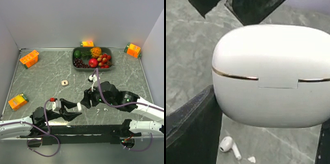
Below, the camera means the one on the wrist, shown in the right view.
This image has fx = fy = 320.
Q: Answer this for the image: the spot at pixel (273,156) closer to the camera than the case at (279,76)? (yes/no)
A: no
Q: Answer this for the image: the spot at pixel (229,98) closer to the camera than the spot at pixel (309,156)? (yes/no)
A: yes
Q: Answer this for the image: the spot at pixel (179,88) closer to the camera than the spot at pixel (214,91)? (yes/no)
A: no
